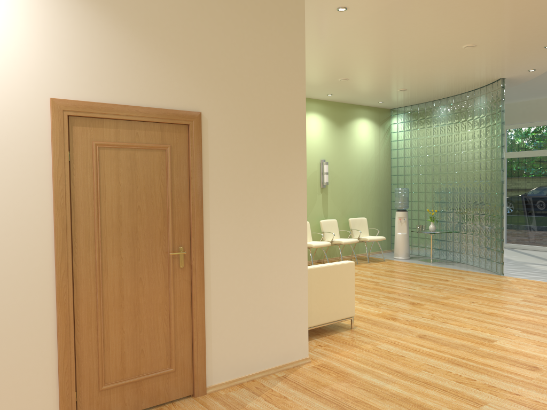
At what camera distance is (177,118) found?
11.1 ft

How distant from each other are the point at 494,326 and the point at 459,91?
5327mm

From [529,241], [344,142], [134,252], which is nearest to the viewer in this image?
[134,252]

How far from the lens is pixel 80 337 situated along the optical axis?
304cm

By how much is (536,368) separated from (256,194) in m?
2.78

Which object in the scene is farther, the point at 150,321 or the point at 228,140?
the point at 228,140

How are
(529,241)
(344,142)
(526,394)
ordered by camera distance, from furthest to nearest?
(529,241) > (344,142) > (526,394)

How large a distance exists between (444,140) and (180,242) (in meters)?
7.79

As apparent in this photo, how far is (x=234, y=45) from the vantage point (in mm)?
3677

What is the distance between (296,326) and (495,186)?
573cm

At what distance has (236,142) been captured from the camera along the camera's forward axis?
371cm

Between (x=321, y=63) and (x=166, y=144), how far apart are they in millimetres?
4156

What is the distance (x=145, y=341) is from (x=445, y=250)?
26.0 feet

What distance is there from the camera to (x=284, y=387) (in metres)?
3.68

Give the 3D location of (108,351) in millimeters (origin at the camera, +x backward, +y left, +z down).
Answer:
(-3154, 1097, 976)

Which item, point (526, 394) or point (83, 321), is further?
point (526, 394)

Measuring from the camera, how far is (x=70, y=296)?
2976 millimetres

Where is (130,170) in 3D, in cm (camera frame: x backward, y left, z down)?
(-321, 97, -23)

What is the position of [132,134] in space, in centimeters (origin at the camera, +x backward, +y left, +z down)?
(-322, 96, -48)

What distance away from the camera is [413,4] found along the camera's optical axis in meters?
4.69

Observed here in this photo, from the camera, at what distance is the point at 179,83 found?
3408 millimetres

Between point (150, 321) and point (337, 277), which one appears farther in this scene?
point (337, 277)

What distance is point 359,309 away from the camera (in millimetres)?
5999
